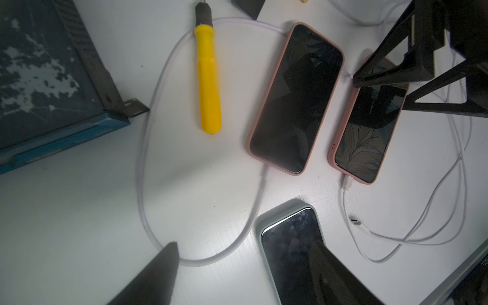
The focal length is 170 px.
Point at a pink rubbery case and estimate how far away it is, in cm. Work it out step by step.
Position in the image: (295, 97)
Edges: (272, 165), (322, 36)
Size in pixels = √((322 − 272)² + (165 − 36)²) = 138 px
Real size ≈ 14.8 cm
Distance = focal length × real size / size in pixels = 170 × 14.8 / 138 = 18.2 cm
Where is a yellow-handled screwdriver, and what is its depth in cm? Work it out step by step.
Position in the image: (208, 79)
Edges: (197, 68), (216, 66)
Size in pixels = √((216 − 197)² + (68 − 66)²) = 19 px
Real size ≈ 1.8 cm
Distance = focal length × real size / size in pixels = 170 × 1.8 / 19 = 16.1 cm
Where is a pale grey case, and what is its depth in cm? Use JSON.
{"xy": [290, 253], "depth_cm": 18.9}
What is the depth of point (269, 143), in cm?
18.1
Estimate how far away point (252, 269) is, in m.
0.19
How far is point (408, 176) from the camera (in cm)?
24.6
